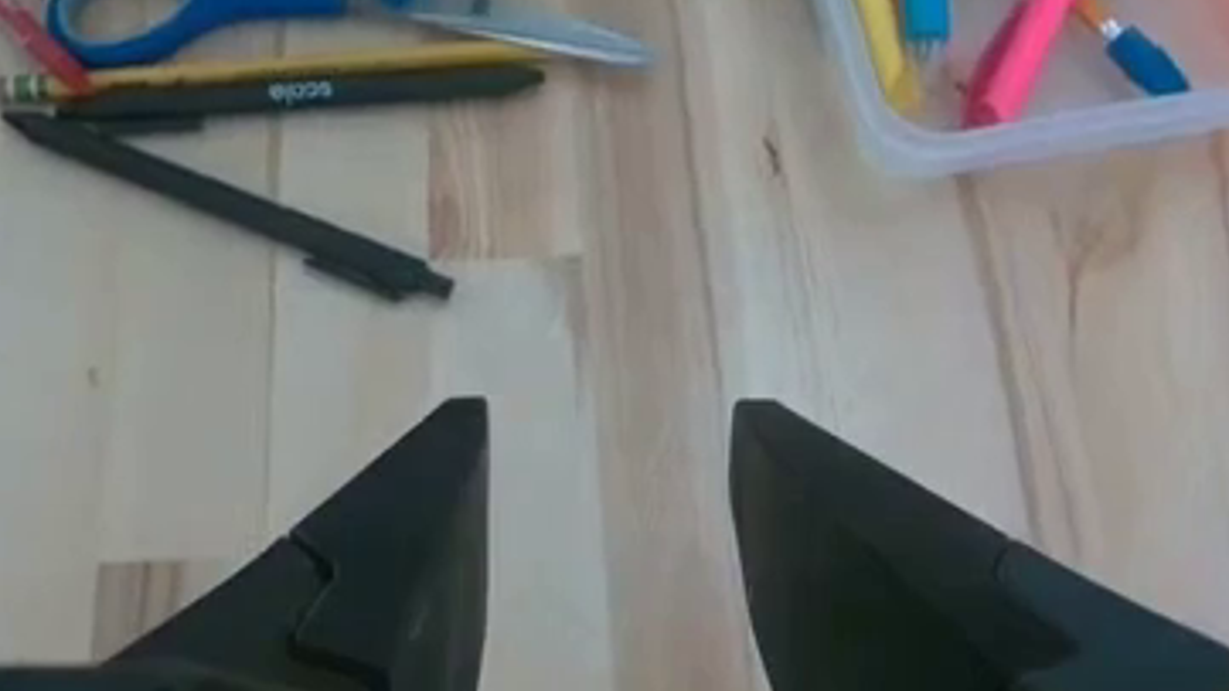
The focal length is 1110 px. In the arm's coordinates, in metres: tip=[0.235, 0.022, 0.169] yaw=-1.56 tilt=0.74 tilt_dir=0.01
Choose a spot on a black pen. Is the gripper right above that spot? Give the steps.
Black pen: pixel (355, 260)
Where the gripper would land: (549, 597)
Offset right in the picture: about -0.054 m
Offset up in the picture: about 0.091 m
Picture right, in the arm's axes = (cos(yaw), sin(yaw)) = (cos(-1.56), sin(-1.56)) = (0.011, -1.000)
Picture up, in the arm's axes = (-sin(yaw), cos(yaw)) = (1.000, 0.011)
Move = offset right * picture right + offset up * picture up = -0.054 * (0.011, -1.000) + 0.091 * (1.000, 0.011) = (0.090, 0.055) m
Goal = tip + move = (0.235, 0.022) + (0.090, 0.055) = (0.325, 0.077) m
Length of the move = sqrt(0.090^2 + 0.055^2) = 0.105 m
Lined up (within 0.02 m)? 0.105 >= 0.02, so no
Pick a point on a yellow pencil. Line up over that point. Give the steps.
Yellow pencil: pixel (15, 90)
Where the gripper would land: (549, 597)
Offset right in the picture: about -0.159 m
Offset up in the picture: about 0.145 m
Picture right, in the arm's axes = (cos(yaw), sin(yaw)) = (cos(-1.56), sin(-1.56)) = (0.011, -1.000)
Picture up, in the arm's axes = (-sin(yaw), cos(yaw)) = (1.000, 0.011)
Move = offset right * picture right + offset up * picture up = -0.159 * (0.011, -1.000) + 0.145 * (1.000, 0.011) = (0.143, 0.161) m
Goal = tip + move = (0.235, 0.022) + (0.143, 0.161) = (0.378, 0.183) m
Length of the move = sqrt(0.143^2 + 0.161^2) = 0.215 m
Lined up before the move (within 0.02 m)? 0.215 >= 0.02, so no
